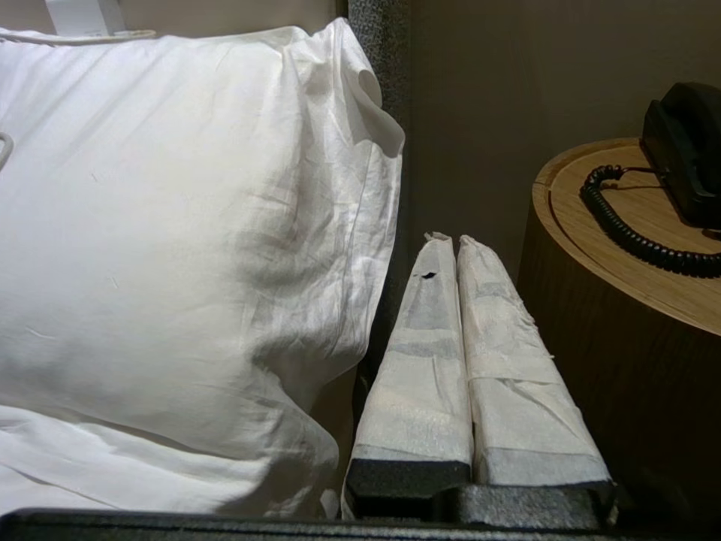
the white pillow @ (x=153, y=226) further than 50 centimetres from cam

no

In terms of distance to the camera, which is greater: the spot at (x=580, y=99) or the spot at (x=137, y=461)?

spot at (x=580, y=99)

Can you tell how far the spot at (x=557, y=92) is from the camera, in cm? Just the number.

65.5

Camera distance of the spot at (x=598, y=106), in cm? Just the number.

65.6

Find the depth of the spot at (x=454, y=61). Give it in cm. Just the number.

65.6

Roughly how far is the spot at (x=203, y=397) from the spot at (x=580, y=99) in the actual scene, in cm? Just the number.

63.4

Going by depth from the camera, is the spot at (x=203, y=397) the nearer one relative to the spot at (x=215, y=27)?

yes

